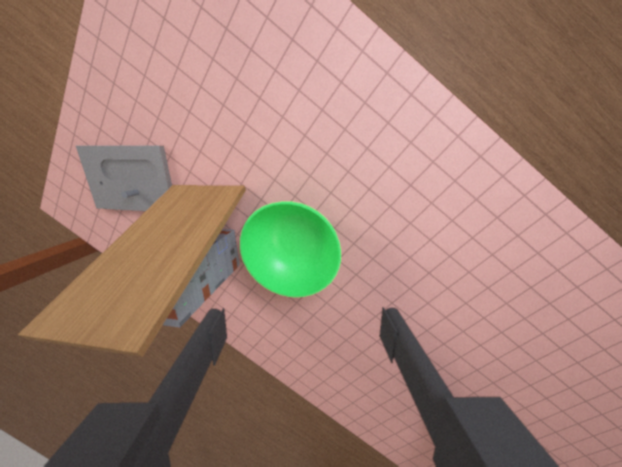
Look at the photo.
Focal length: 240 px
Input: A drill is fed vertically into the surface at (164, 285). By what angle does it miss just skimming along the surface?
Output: 23°
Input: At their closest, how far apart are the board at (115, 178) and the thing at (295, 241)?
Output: 6 inches
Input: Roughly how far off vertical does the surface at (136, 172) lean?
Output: 90°
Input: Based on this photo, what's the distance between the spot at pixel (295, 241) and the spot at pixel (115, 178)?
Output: 13 inches
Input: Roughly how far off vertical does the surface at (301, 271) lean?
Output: 46°
